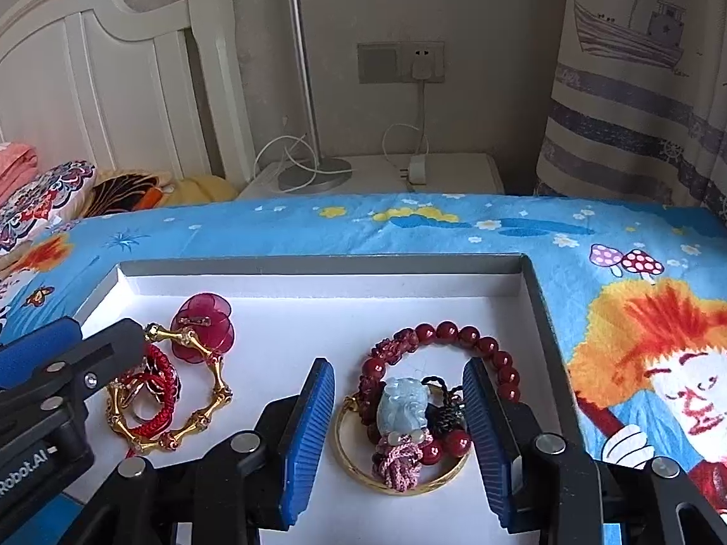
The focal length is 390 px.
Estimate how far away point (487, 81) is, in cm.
72.0
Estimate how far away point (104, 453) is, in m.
0.151
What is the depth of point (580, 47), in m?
0.440
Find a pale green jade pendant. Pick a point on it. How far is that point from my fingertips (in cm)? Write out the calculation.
Where the fingertips would meet: pixel (402, 382), depth ~ 12.9 cm
Pale green jade pendant: pixel (407, 404), depth ~ 15.1 cm
Ahead = object depth - fingertip depth = 15.1 - 12.9 = 2.2 cm
Right of the fingertips ~ 0.2 cm
Down from the fingertips ~ 1.6 cm
Distance = sqrt(ahead**2 + right**2 + down**2) = sqrt(2.2**2 + 0.2**2 + 1.6**2) = 2.7 cm
